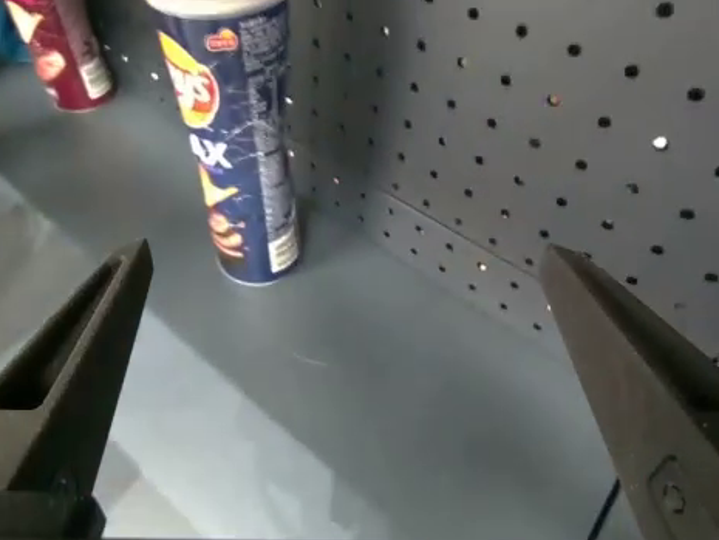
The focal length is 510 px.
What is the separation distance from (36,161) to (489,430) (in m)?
0.438

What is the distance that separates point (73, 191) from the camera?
415mm

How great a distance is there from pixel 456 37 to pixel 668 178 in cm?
11.7

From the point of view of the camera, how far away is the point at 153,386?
32.1cm

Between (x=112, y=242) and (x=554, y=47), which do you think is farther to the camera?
(x=112, y=242)

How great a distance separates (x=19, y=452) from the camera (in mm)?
64

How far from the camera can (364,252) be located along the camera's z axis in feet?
1.293

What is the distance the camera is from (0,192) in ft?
1.339

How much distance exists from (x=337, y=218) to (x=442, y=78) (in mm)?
164

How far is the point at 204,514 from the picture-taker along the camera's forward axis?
280 millimetres

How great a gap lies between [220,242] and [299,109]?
0.365 ft

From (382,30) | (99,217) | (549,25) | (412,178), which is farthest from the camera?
(99,217)

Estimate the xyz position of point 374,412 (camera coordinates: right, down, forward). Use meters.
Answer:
(0.009, 0.090, 0.321)

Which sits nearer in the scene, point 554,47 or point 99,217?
point 554,47

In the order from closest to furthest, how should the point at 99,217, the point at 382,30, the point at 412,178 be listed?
the point at 382,30 → the point at 412,178 → the point at 99,217

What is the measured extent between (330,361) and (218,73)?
0.193 meters

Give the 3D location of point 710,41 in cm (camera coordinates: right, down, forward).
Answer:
(12.8, -8.4, 19.6)

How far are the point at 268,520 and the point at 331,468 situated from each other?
0.153ft

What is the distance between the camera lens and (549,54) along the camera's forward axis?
23.3 cm

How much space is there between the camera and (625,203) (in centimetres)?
25.5

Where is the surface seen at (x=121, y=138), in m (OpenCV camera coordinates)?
(-0.224, -0.124, 0.455)

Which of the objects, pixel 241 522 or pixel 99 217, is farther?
pixel 99 217

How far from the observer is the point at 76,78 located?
1.471ft
